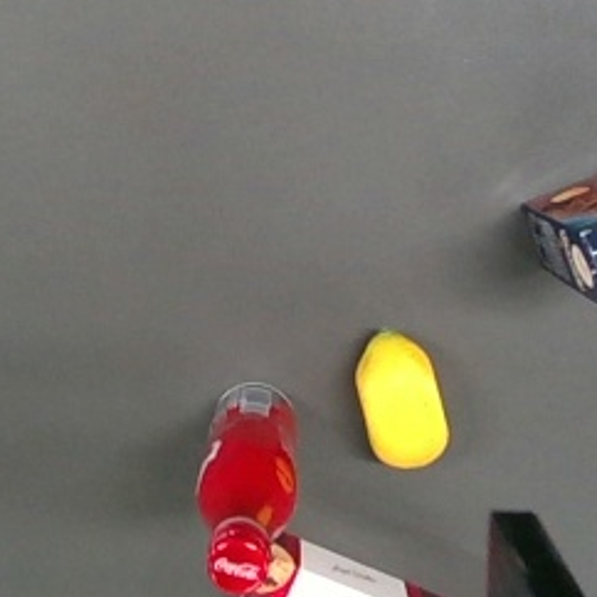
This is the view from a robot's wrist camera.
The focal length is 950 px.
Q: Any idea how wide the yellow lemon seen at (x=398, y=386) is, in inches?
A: Probably around 1.7 inches.
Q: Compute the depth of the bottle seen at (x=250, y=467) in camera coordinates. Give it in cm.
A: The camera is 48.1 centimetres from the bottle seen at (x=250, y=467).
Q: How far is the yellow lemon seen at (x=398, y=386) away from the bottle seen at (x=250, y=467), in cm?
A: Roughly 11.4 centimetres.
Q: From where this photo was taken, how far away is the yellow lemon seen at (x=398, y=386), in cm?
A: Roughly 55.1 centimetres from the viewpoint.
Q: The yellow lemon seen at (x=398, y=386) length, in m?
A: Roughly 0.082 metres at its longest.
